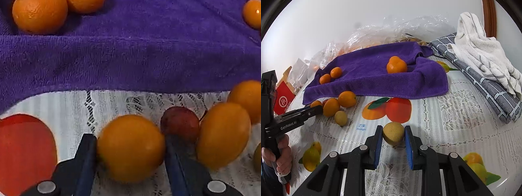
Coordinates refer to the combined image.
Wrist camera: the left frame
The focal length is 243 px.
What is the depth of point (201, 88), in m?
0.17
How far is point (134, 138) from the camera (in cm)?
10.7
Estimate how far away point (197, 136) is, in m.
0.13
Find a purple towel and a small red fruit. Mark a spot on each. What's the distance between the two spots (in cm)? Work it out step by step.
Purple towel: at (134, 26), depth: about 19.6 cm
Small red fruit: at (180, 123), depth: about 12.8 cm
Difference across the image: about 7.1 cm
Depth difference = 19.6 - 12.8 = 6.8 cm
Total distance = sqrt(difference across the image^2 + depth difference^2) = sqrt(7.1^2 + 6.8^2) = 9.8 cm
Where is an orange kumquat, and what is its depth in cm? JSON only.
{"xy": [130, 147], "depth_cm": 10.5}
